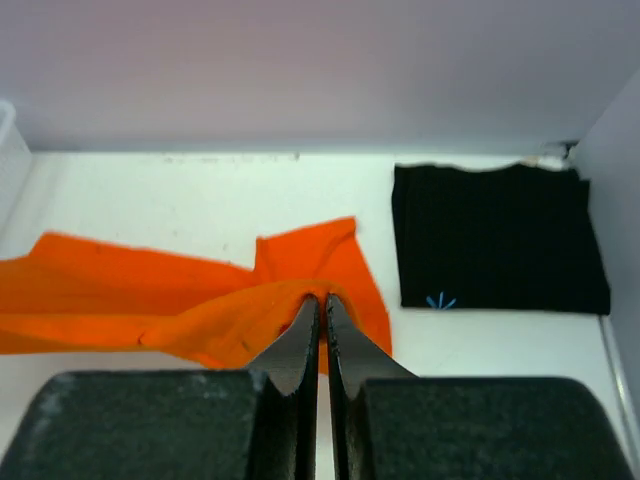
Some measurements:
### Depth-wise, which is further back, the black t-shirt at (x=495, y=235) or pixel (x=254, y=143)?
pixel (x=254, y=143)

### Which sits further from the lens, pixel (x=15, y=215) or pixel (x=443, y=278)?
pixel (x=15, y=215)

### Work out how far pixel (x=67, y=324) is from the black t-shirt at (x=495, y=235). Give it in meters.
0.59

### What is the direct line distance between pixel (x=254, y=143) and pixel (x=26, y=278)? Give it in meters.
0.41

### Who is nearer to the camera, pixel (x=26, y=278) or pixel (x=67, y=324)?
pixel (x=67, y=324)

